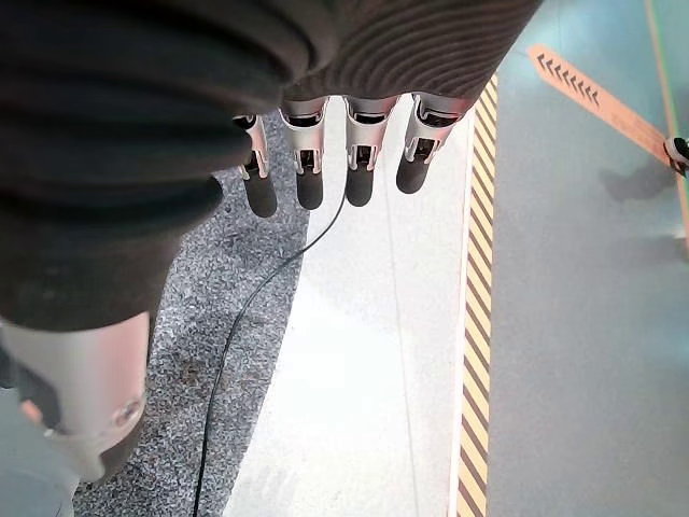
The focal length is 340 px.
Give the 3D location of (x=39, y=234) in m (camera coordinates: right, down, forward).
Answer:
(-0.036, -0.005, 0.042)

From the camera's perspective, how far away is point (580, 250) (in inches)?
43.74

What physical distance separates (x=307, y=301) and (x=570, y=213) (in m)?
0.993

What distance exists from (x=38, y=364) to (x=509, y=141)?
1.281 meters

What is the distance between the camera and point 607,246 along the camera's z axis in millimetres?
1176

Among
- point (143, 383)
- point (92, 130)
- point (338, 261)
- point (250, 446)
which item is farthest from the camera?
point (338, 261)

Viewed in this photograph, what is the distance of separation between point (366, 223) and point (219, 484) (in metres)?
0.561

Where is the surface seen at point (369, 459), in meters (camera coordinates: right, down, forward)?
(0.076, 0.350, 0.652)

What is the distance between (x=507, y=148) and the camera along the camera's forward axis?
3.529 ft

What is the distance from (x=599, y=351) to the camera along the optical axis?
1.033 m

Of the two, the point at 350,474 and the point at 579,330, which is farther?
the point at 579,330

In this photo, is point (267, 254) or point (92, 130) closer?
point (92, 130)

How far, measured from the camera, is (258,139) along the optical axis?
13.6cm

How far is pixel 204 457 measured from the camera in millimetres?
521

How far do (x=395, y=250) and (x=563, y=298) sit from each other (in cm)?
60.5

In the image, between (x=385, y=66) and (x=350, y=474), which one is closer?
(x=385, y=66)

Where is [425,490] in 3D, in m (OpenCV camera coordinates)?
(0.194, 0.437, 0.697)

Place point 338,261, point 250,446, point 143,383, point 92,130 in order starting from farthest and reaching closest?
point 338,261
point 250,446
point 143,383
point 92,130

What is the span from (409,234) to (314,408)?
45.4cm

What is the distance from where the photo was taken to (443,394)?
2.521 feet

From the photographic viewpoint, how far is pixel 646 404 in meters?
1.064

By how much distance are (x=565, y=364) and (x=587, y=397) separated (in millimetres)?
114

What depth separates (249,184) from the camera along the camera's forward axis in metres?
0.173
